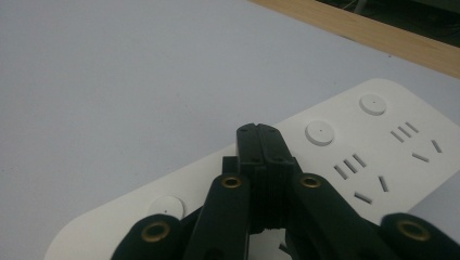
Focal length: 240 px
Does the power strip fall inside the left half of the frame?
no
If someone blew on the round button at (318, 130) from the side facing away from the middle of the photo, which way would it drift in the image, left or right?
left
